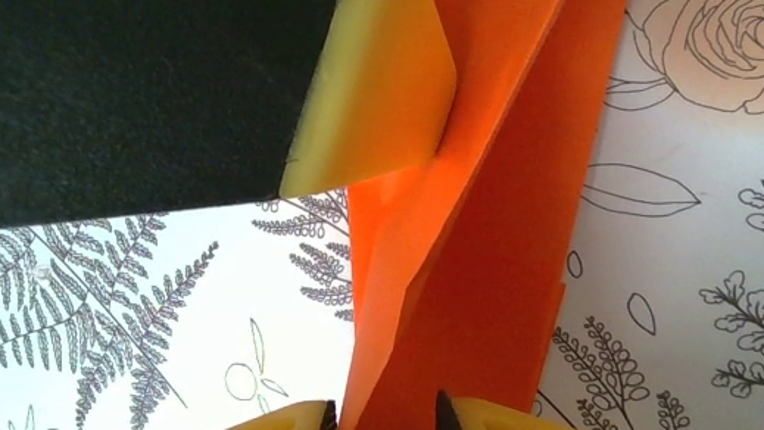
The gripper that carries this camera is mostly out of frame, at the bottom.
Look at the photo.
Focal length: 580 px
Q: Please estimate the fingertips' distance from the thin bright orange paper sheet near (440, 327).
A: ~18 millimetres
